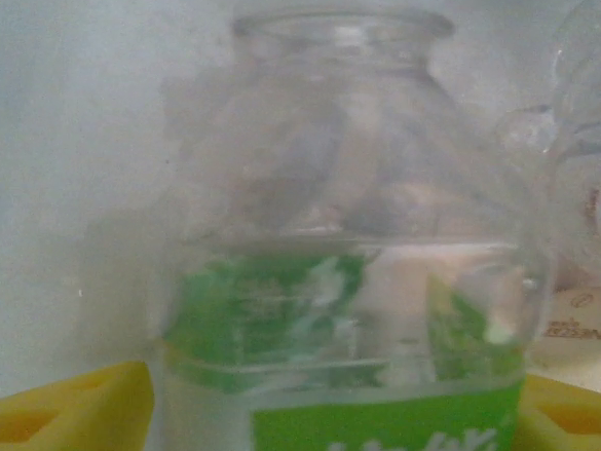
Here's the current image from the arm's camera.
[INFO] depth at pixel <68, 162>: 8.6cm
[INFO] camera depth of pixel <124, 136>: 8.7cm
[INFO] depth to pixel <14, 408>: 6.9cm
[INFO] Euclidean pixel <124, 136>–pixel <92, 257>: 2.9cm
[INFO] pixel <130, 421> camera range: 8.3cm
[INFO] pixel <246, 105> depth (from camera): 9.0cm
